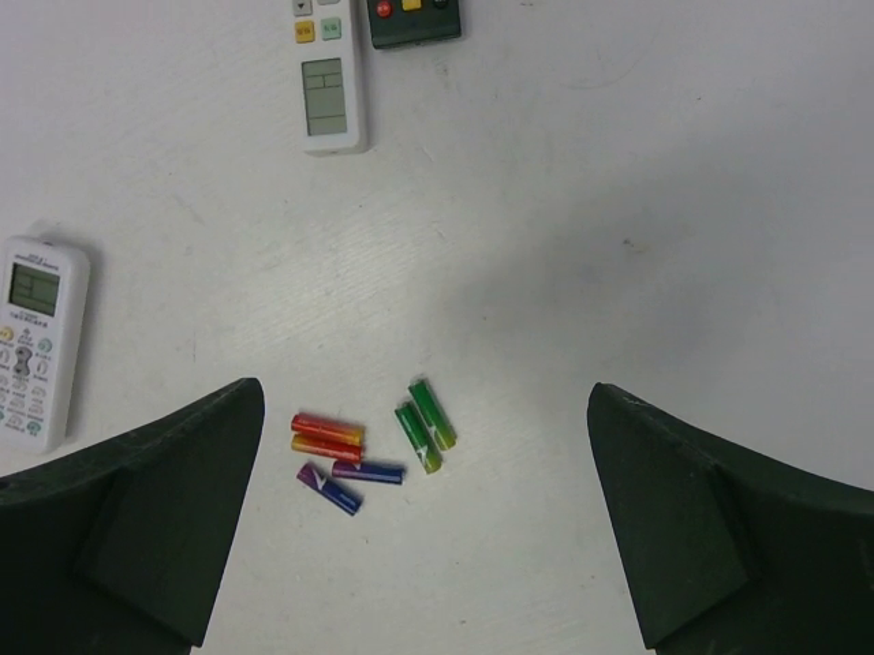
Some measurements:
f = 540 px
* **the slim white remote control near (329,79) L-R distance from jaws:** left by 5.1 cm
* **the slim white remote control near (329,79) forward separation from the gripper tips along the tool axis:** 19.3 cm
